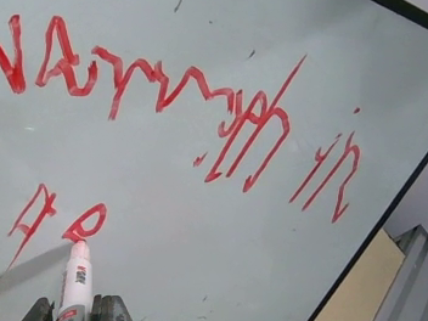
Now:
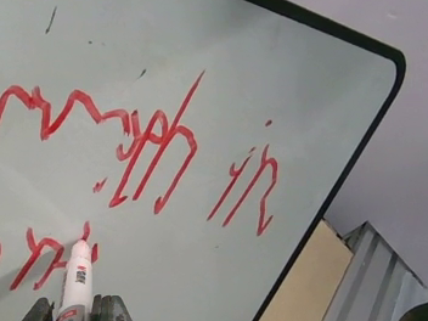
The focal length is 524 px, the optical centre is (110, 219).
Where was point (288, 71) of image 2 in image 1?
[381, 60]
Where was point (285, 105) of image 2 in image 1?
[374, 93]
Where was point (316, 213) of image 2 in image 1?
[390, 203]
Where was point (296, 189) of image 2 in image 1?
[373, 178]
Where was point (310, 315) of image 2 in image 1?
[363, 312]
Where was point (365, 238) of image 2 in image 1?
[417, 242]
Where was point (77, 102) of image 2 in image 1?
[191, 78]
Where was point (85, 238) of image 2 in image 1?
[179, 211]
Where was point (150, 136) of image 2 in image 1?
[249, 116]
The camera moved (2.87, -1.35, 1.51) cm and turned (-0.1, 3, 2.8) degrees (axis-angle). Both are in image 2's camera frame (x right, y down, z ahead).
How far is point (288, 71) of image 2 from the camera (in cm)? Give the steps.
Same point in image 1: (381, 60)
Lens distortion: small
Corrected for the turn = (381, 60) rotated by (0.1, -3, -2.8) degrees = (339, 51)
Shift in x = 339 - 288 = 51 px
Pixels from centre = 339 - 110 = 229 px
Depth = (focal length × move right - pixels from centre × move ahead) / shift = (524 × 2.87 - 229 × 1.51) / 51 = (1503.88 - 345.79) / 51 = 1158.09 / 51 = 22.7 cm
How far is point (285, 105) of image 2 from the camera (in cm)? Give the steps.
Same point in image 1: (374, 93)
Lens distortion: small
Corrected for the turn = (374, 93) rotated by (0.1, -3, -2.8) degrees = (334, 83)
Shift in x = 334 - 285 = 49 px
Pixels from centre = 334 - 110 = 224 px
Depth = (focal length × move right - pixels from centre × move ahead) / shift = (524 × 2.87 - 224 × 1.51) / 49 = (1503.88 - 338.24) / 49 = 1165.64 / 49 = 23.8 cm
